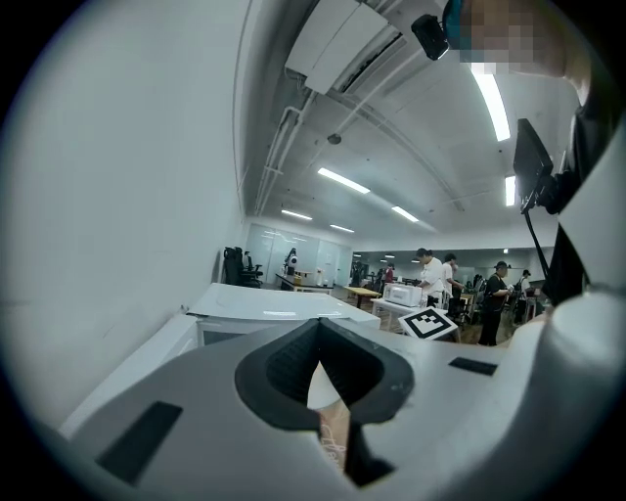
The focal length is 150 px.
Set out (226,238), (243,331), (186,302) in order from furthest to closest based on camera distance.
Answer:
(226,238) → (186,302) → (243,331)

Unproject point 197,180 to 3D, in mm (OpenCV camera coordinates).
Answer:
(-691, -398, 681)

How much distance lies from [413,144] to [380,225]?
12.762ft

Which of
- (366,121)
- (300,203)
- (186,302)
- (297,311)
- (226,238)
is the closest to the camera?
(297,311)

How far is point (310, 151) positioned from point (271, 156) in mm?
1313

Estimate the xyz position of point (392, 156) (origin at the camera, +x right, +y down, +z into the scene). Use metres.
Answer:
(1.609, -1.935, 2.582)

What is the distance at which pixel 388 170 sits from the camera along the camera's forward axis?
306.9cm

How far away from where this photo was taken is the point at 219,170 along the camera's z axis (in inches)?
40.67

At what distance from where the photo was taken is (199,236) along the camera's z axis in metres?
0.952

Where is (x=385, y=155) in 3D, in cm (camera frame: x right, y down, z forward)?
(147.5, -196.7, 262.7)

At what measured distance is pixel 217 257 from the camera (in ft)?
5.994

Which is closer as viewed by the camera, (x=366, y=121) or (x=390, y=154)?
(x=366, y=121)

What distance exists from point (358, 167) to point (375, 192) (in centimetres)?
119.8

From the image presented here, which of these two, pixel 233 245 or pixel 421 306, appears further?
pixel 233 245

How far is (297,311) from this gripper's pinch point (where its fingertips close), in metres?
0.255

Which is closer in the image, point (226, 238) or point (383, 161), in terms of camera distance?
point (226, 238)

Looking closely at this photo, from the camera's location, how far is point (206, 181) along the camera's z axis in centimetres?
83.8

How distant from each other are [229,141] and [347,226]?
202.68 inches

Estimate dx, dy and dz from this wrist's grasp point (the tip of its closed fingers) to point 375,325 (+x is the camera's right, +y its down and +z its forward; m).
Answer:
(0.150, 0.151, 0.241)

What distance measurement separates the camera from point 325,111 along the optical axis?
6.281 ft

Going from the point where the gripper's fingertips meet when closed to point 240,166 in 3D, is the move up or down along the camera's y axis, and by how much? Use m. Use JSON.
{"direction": "up", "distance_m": 1.221}

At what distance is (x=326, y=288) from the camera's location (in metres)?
2.574

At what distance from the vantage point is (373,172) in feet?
10.859

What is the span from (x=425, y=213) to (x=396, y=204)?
1.196m

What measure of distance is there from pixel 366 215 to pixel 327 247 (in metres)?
2.028

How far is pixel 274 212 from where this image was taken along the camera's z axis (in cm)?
524.1

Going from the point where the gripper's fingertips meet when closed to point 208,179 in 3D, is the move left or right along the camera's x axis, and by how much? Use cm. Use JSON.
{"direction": "left", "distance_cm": 76.7}
